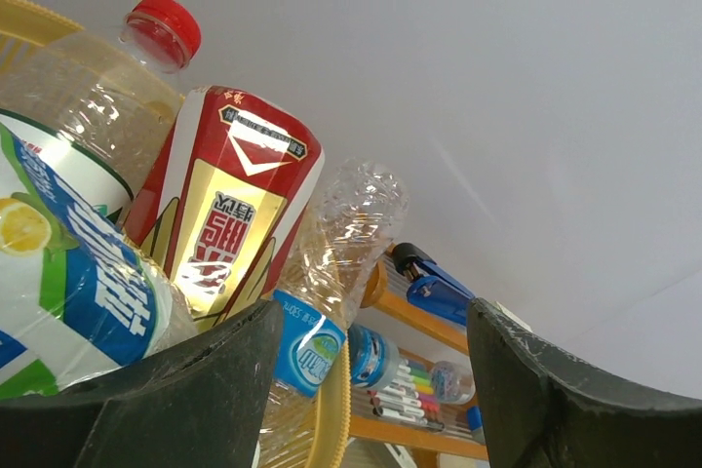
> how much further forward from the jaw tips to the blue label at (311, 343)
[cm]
2.8 centimeters.
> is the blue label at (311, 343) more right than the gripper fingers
No.
